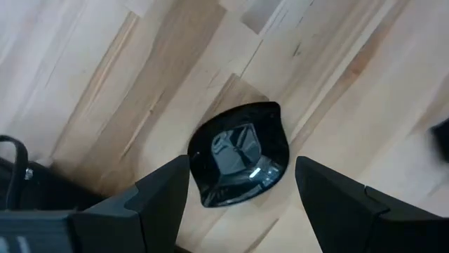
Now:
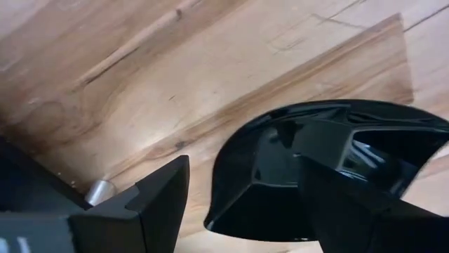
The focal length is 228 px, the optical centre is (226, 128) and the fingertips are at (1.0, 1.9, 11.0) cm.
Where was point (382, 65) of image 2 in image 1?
[243, 91]
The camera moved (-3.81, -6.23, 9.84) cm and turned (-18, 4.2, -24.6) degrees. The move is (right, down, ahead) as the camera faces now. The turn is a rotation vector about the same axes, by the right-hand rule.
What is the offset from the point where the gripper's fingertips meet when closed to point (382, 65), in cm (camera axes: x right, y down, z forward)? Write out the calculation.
Match in image 1: (243, 91)
Lens distortion: small
Corrected for the turn = (243, 91) rotated by (18, -4.2, 24.6) degrees = (259, 22)
Shift in x = 259 - 382 = -123 px
Pixels from centre = 259 - 226 = 33 px
Depth = (focal length * move right - pixels from centre * move ahead) / shift = (228 * (-3.81) - 33 * 9.84) / (-123) = (-868.68 - 324.72) / (-123) = -1193.4 / (-123) = 9.7 cm
Right of the camera = (x - centre x) * depth / focal length = (382 - 226) * 9.7 / 228 = 6.6 cm
Down from the camera = (y - centre y) * depth / focal length = (65 - 128) * 9.7 / 228 = -2.7 cm
Offset = (right, down, depth) - fingertips = (6.6, -2.7, 9.7) - (1.0, 1.9, 11.0) = (5.6, -4.6, -1.3) cm
Would closing now pinch that exact spot? no
